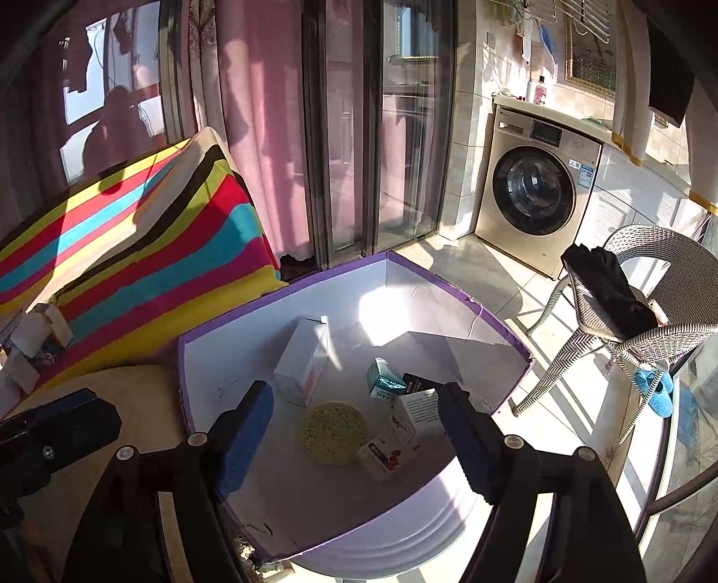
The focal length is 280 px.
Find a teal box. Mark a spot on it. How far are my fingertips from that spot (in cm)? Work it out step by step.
Where the fingertips would meet: at (356, 386), depth ~ 12.9 cm
Teal box: at (384, 381), depth ~ 30.7 cm
Ahead = object depth - fingertip depth = 30.7 - 12.9 = 17.8 cm
Right of the fingertips ~ 3.3 cm
Down from the fingertips ~ 4.5 cm
Distance = sqrt(ahead**2 + right**2 + down**2) = sqrt(17.8**2 + 3.3**2 + 4.5**2) = 18.7 cm
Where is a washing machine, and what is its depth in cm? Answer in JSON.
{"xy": [536, 194], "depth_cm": 115.4}
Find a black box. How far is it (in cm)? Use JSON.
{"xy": [419, 381], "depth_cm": 30.7}
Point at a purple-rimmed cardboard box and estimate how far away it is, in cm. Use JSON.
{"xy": [485, 314], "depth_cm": 28.9}
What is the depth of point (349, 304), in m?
0.389
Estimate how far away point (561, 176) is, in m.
0.936
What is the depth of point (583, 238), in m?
1.022
